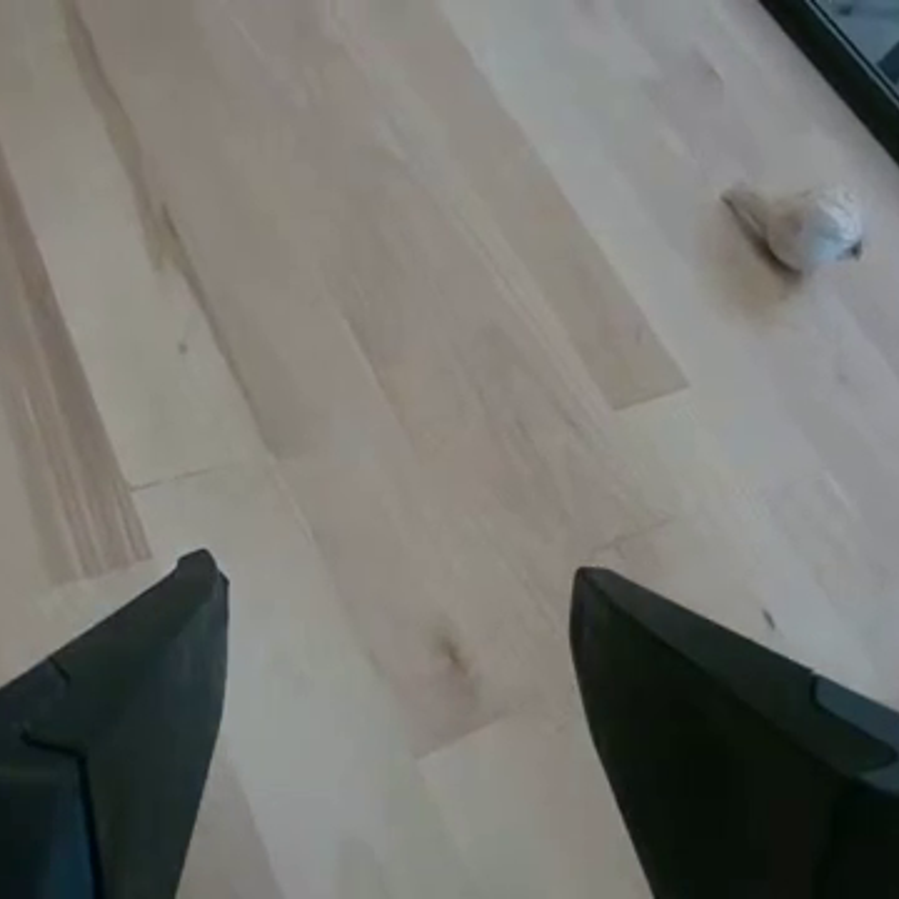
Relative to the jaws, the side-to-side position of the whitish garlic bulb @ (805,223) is 21.2 centimeters right.
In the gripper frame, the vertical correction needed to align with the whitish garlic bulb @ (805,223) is 2.3 centimeters up.
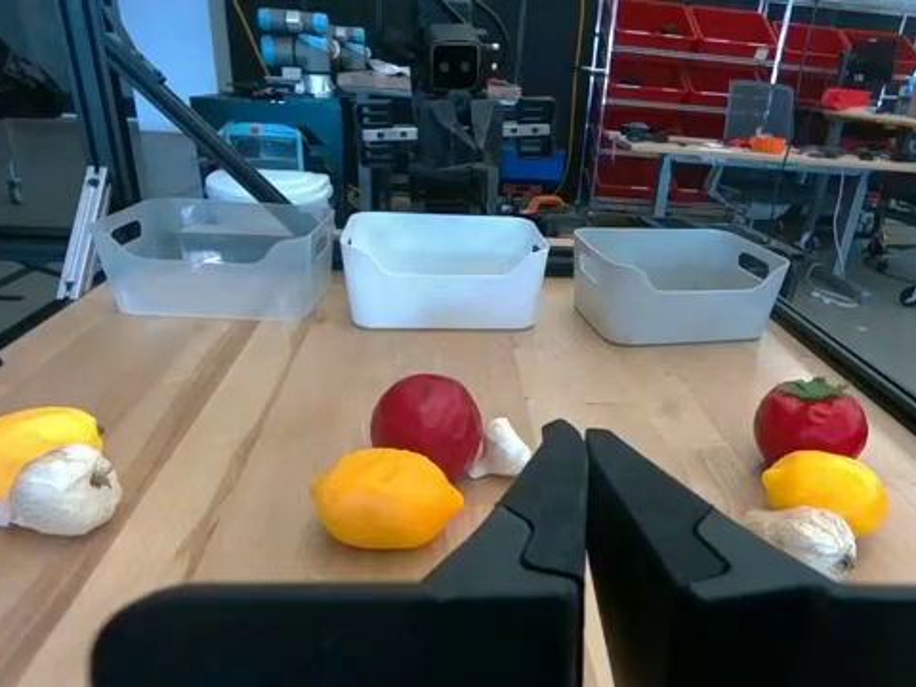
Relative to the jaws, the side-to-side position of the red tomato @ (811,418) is 16.9 centimeters right.
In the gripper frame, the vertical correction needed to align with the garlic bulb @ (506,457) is 14.3 centimeters down.
